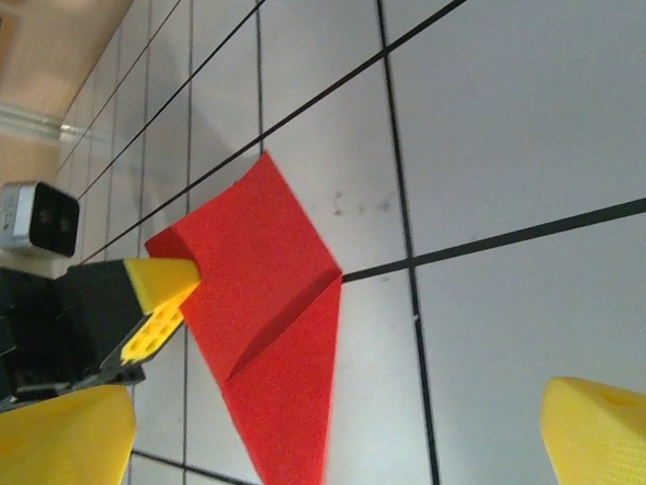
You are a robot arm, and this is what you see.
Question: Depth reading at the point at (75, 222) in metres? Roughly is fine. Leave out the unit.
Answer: 0.29

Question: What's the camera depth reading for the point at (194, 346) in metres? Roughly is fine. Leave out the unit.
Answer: 0.30

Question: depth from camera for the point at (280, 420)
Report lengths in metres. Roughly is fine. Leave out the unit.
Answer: 0.21

